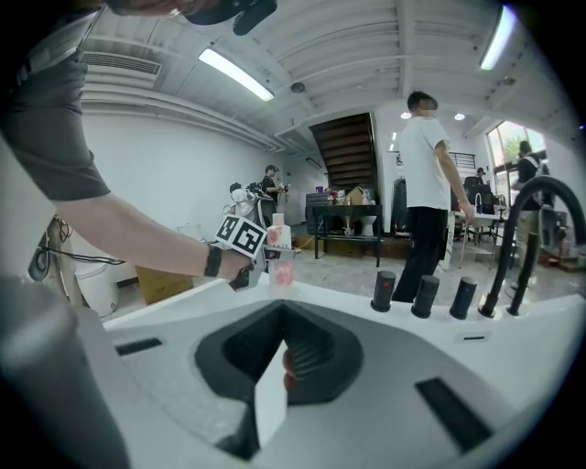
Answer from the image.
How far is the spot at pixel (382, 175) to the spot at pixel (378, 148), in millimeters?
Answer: It comes to 571 mm.
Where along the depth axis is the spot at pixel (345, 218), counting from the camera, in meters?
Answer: The spot at pixel (345, 218) sits about 2.183 m away.
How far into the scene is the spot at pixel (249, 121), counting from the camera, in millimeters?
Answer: Somewhere near 2442 mm.
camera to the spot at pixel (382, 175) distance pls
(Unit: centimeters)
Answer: I'd estimate 230.3 cm.
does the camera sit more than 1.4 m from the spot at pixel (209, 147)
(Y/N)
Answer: Y
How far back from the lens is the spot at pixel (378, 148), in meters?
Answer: I'd estimate 2.259 m.
